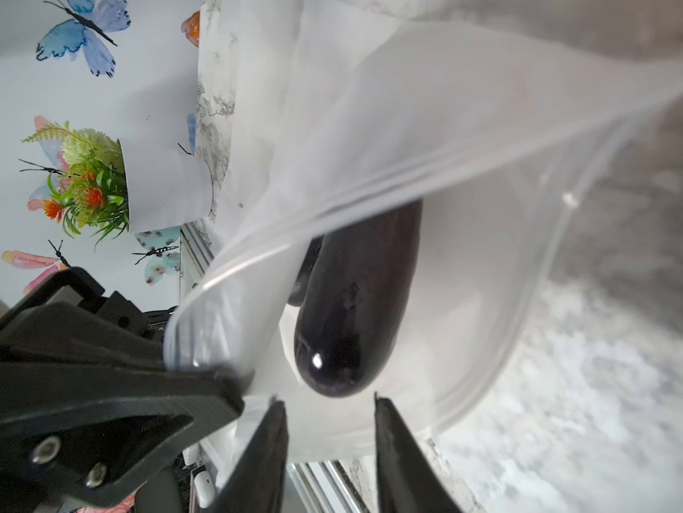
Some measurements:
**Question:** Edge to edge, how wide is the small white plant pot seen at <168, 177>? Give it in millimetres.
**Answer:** 113 millimetres.

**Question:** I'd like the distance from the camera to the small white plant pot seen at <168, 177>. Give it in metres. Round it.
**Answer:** 0.41 metres.

